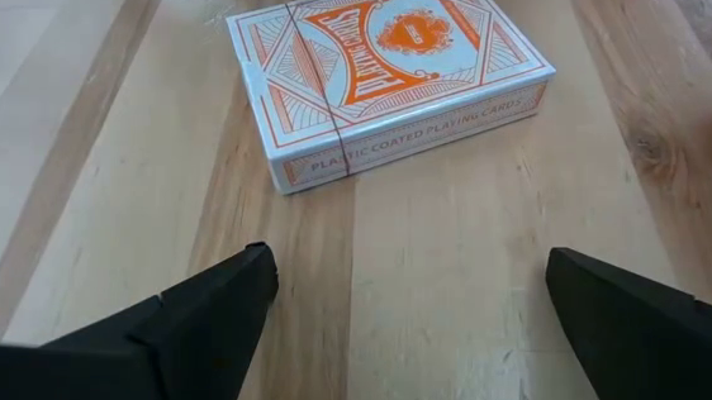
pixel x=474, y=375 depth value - 100 millimetres.
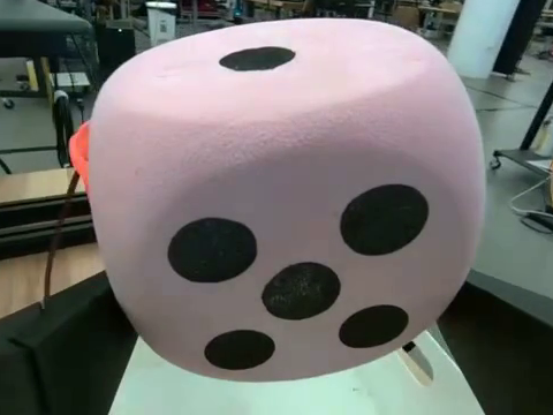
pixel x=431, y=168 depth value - 64 millimetres.
